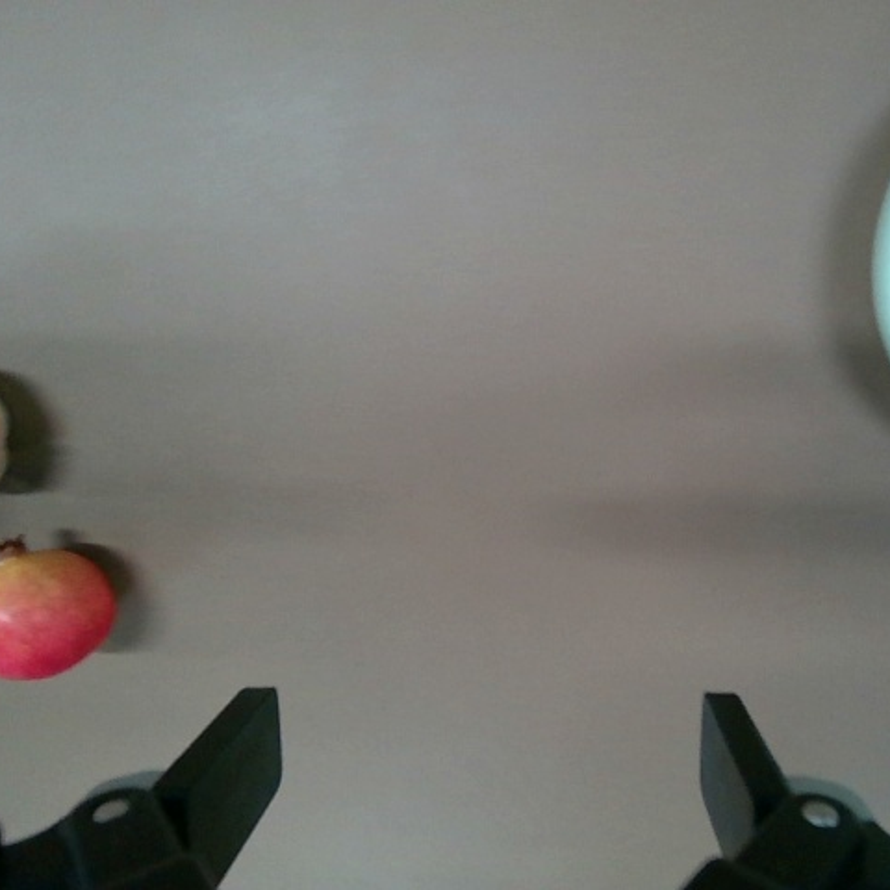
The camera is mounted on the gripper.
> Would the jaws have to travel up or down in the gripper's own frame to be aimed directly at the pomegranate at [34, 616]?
Down
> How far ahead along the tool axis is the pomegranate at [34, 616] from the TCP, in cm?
25 cm
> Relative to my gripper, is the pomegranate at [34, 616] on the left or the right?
Left
